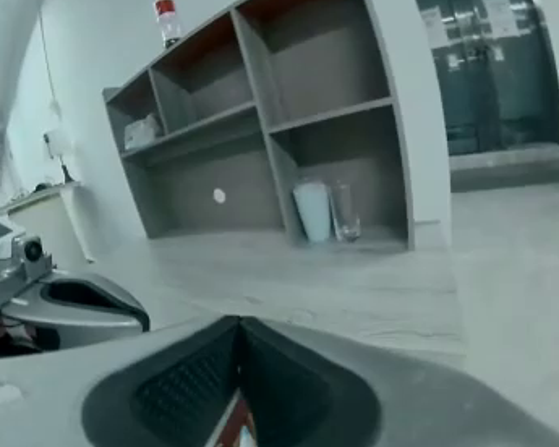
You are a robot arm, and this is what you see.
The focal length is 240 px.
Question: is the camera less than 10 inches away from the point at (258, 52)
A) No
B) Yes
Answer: A

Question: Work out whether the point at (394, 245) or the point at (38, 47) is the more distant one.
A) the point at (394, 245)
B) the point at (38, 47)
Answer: B

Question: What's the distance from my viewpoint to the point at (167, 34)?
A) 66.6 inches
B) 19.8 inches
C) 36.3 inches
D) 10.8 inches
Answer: B

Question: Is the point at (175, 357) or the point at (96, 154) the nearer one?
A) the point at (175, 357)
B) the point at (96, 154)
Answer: A

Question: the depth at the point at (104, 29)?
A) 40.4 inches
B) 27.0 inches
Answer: B

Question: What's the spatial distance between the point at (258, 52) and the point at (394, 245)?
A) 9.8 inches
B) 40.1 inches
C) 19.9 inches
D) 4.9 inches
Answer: C

